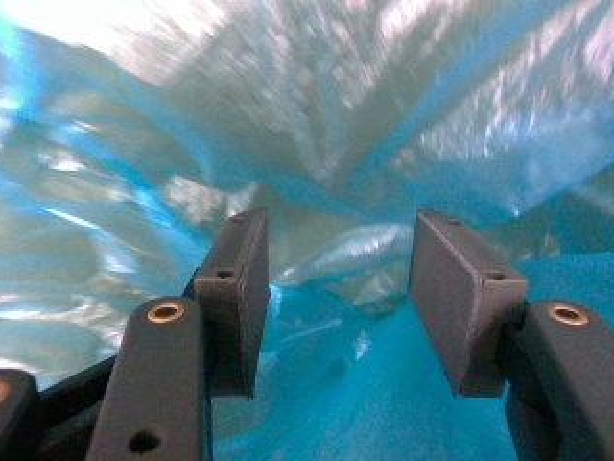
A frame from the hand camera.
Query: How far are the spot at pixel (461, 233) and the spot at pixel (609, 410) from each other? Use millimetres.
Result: 46 millimetres
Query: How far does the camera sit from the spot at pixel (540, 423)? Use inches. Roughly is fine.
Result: 2 inches
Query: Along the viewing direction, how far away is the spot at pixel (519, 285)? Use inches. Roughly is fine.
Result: 3 inches
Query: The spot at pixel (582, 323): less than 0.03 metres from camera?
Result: no
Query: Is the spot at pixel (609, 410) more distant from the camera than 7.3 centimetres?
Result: no
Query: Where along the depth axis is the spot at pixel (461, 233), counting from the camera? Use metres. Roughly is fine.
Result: 0.09 metres
